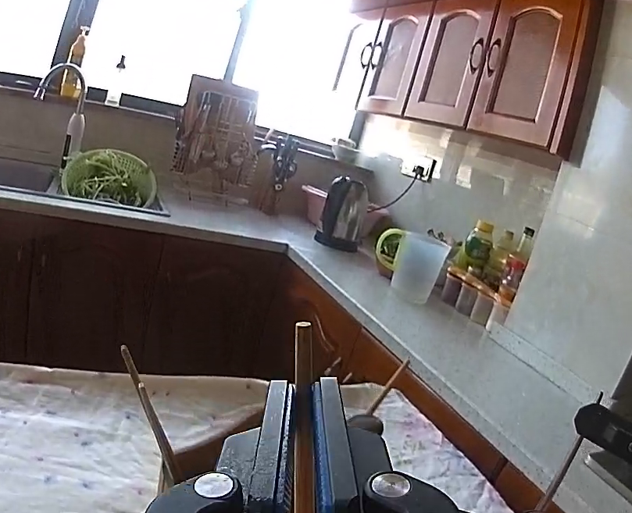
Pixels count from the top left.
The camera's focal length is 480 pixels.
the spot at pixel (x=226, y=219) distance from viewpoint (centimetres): 148.6
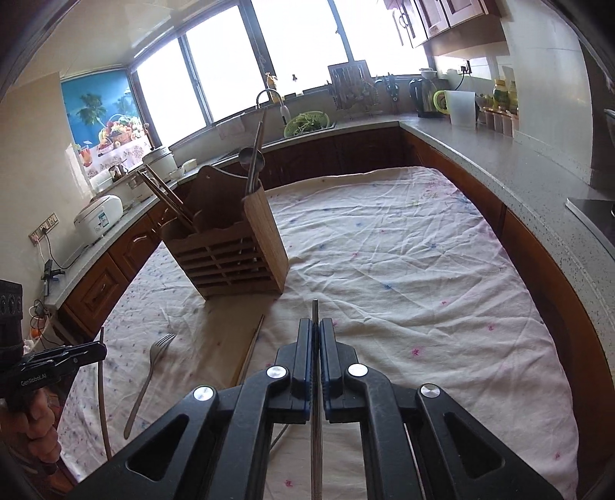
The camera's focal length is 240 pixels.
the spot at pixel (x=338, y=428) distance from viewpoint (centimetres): 16.9
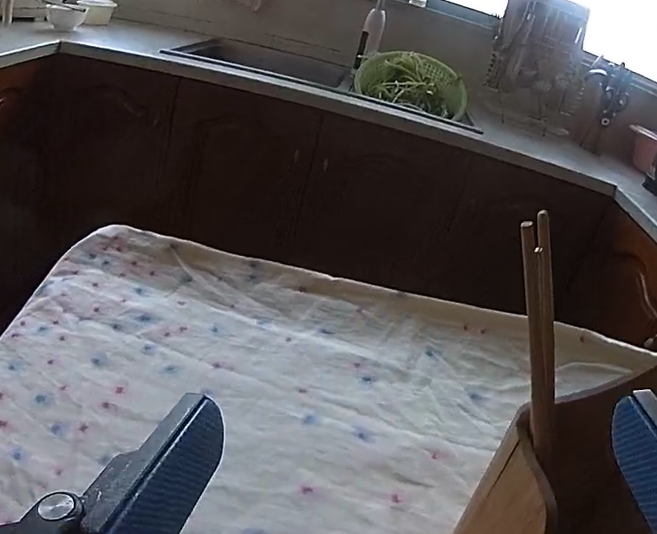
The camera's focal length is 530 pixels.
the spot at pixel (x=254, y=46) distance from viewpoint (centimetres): 157.3
